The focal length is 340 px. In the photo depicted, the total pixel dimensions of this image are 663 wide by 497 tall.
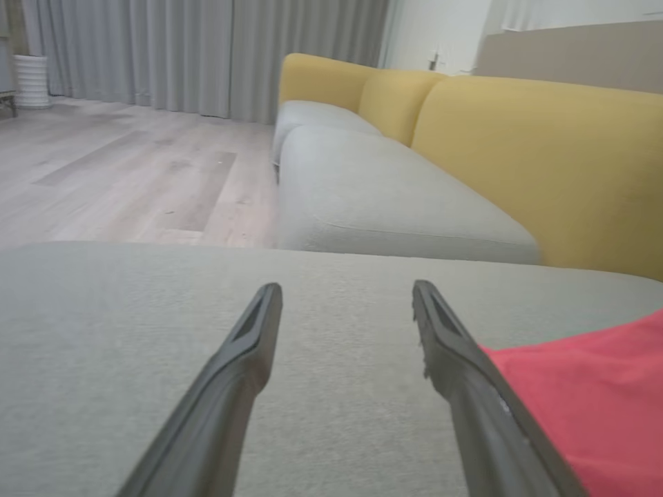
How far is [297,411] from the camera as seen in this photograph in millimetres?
220

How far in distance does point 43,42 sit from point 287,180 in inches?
142.46

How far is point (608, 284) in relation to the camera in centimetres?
49.5

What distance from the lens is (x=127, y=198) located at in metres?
1.407

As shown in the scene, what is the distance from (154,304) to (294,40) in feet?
12.120

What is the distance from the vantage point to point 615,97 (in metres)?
0.706

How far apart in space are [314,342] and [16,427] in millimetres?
194

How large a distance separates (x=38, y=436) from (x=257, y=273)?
223 mm

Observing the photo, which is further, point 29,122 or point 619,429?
point 29,122

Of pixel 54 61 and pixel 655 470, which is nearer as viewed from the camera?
pixel 655 470

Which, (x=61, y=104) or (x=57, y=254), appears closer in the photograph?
(x=57, y=254)

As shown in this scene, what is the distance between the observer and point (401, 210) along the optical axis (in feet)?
2.321

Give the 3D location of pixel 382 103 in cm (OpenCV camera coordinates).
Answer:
(31.8, -90.7, 212.7)

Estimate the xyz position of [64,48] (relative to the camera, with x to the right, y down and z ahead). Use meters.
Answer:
(-2.443, -1.834, 3.120)

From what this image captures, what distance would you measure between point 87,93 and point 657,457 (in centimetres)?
436.5

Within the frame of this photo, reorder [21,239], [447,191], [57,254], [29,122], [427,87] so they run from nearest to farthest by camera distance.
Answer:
[57,254] < [447,191] < [21,239] < [427,87] < [29,122]

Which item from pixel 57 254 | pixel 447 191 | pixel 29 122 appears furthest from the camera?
pixel 29 122

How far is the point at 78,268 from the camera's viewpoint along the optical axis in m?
0.348

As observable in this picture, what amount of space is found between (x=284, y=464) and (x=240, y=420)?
15.1 cm

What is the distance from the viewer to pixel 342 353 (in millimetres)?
272

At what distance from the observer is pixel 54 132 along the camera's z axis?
209.4 centimetres

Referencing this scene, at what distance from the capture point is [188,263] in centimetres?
38.2

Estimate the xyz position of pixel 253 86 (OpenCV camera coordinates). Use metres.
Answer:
(-0.789, -1.636, 3.489)
